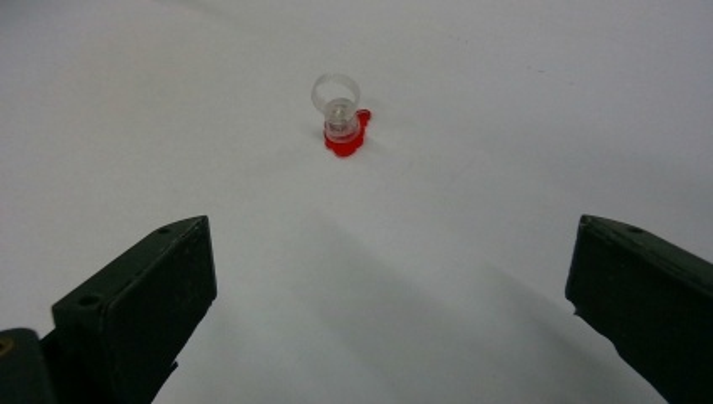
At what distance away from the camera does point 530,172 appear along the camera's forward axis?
5.61 inches

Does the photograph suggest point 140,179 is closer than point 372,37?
Yes

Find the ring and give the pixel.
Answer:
[340,122]

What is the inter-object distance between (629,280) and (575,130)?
0.326 feet

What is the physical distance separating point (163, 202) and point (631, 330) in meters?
0.17

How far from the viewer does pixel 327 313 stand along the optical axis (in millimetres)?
125

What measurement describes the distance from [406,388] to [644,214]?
3.97 inches

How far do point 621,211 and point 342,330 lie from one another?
4.16 inches

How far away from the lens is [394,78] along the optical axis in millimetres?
187

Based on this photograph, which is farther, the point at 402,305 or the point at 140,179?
the point at 140,179

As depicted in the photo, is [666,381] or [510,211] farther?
[510,211]

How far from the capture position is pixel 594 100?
6.20 inches

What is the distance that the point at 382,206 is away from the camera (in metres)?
0.14

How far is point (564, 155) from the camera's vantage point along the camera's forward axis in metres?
0.14

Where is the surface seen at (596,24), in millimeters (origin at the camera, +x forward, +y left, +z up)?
(185, -122, 90)

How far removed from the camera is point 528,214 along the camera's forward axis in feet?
0.44

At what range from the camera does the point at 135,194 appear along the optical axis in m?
0.17

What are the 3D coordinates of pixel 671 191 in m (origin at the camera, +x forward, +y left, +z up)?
(0.129, -0.112, 0.004)
